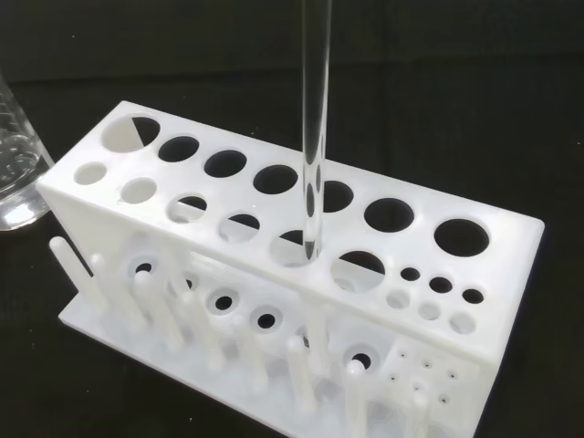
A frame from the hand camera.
With the spot at pixel [251, 382] as zero, what's the depth of the spot at pixel [176, 75]?
Options: 4 in | 15 in | 8 in | 2 in
Answer:
8 in
From the camera, how far is the spot at pixel [189, 422]?
Options: 11 in | 16 in | 8 in
Answer:
11 in
Work out how far the spot at pixel [524, 304] is from the spot at pixel [176, 75].
Options: 21 in | 33 in | 13 in
Answer:
13 in
Where along the depth axis is the spot at pixel [28, 233], counting from the camera?
Options: 15 in | 29 in
Answer:
15 in
What's the depth to the spot at pixel [15, 153]?
Options: 29 in | 14 in
Answer:
14 in
